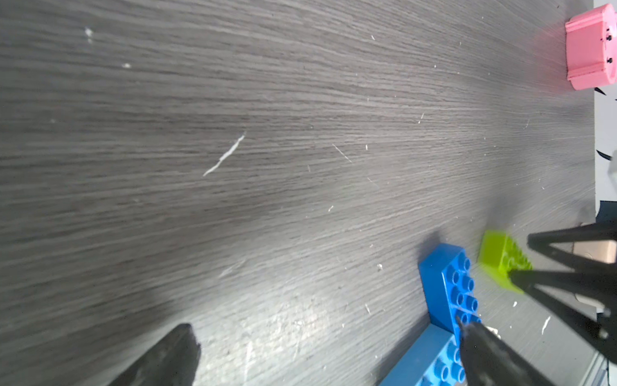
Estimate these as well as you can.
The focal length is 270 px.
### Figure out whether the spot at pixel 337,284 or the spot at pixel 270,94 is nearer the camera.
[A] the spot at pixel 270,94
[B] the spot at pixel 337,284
A

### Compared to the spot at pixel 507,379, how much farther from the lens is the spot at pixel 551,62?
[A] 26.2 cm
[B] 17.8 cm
A

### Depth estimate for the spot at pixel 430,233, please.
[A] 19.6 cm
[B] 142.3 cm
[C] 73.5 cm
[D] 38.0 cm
A

